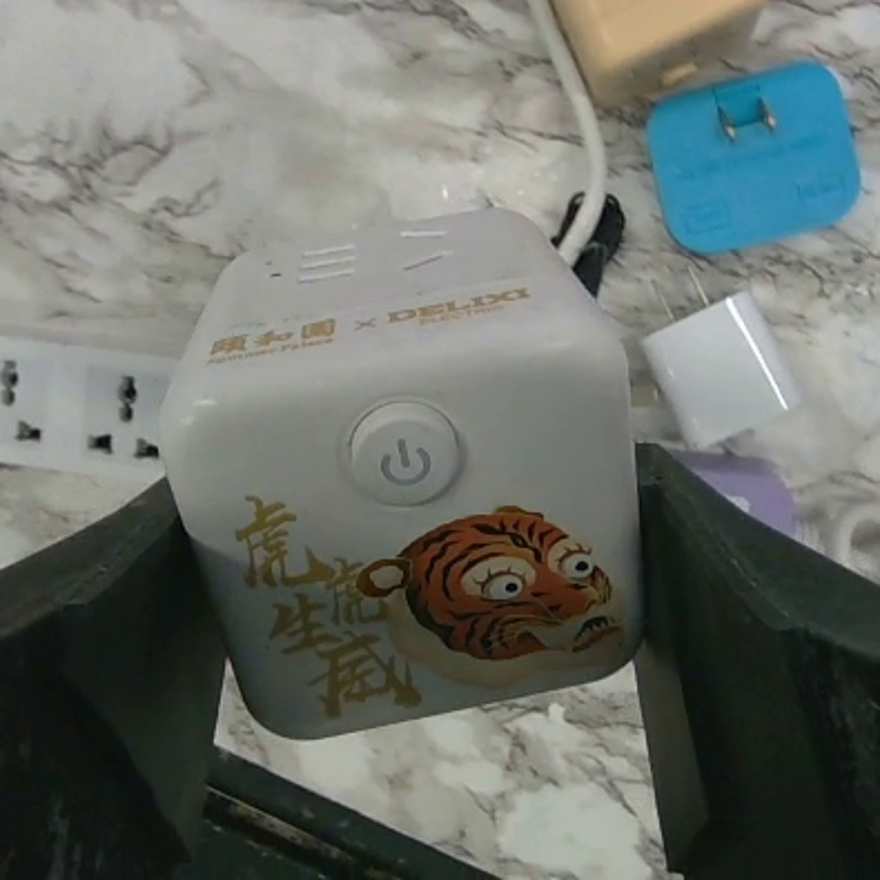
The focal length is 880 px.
Q: To bring the camera into contact with one of the white charger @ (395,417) or the marble, which needs more travel?
1. the white charger
2. the marble
A: 2. the marble
Q: For the shortest reach from an image edge to the marble, should the arm enter from the right or left edge?
1. right
2. left
A: 2. left
Q: Interpolating halfway from the white charger toward the marble, is the new point to the right or left of where you started?
1. left
2. right
A: 1. left
Q: If the arm slides the blue plug adapter to the left in the image, does that move it toward or away from the white charger?
1. toward
2. away from
A: 1. toward
Q: If the image were cropped to keep only x >= width / 2, would the blue plug adapter be cut out?
1. no
2. yes
A: 1. no
Q: A time-of-flight sensor at the camera times light round trips. Which gives the shorter round trip: the white charger or the marble?
1. the marble
2. the white charger
A: 2. the white charger
